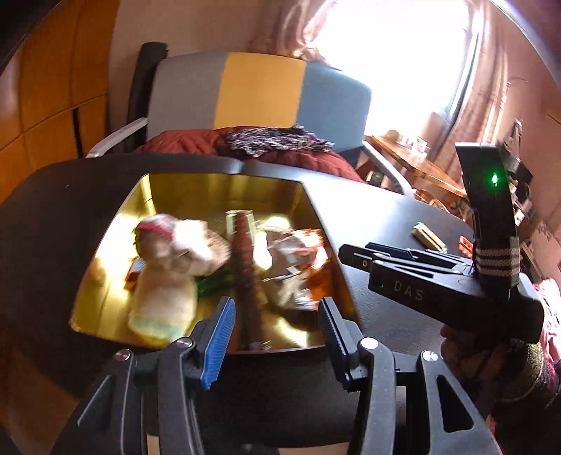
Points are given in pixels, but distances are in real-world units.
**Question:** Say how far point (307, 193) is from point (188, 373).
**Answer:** 30.6 cm.

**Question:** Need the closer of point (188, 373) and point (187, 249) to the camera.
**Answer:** Point (188, 373).

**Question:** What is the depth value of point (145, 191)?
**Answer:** 30.5 cm.

